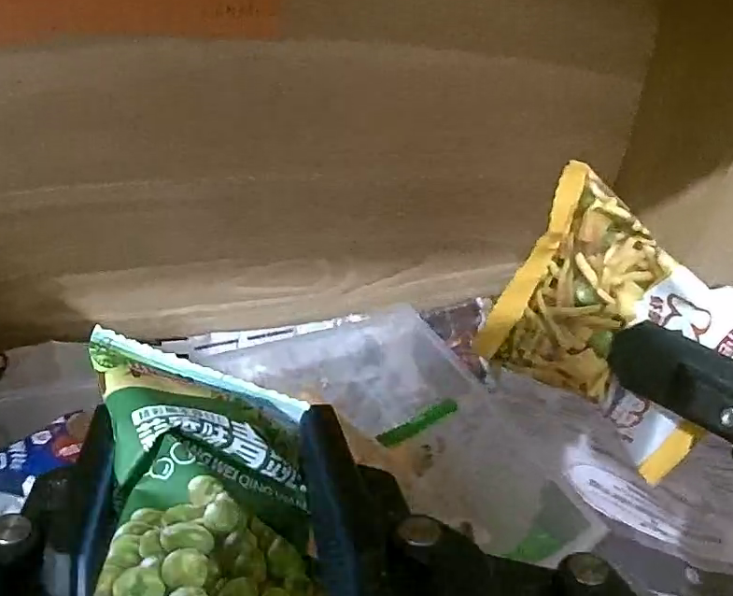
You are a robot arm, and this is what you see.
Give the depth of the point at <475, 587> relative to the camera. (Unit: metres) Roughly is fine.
The point at <475, 587> sits about 0.07 m away.
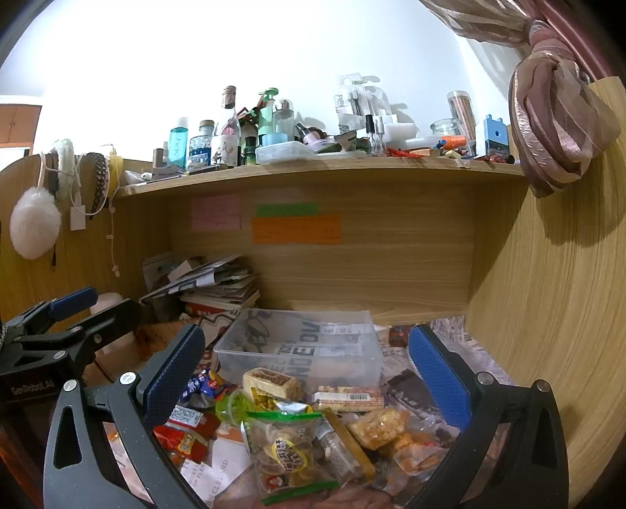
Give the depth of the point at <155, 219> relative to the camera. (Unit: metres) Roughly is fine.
The point at <155, 219> sits about 0.54 m away.
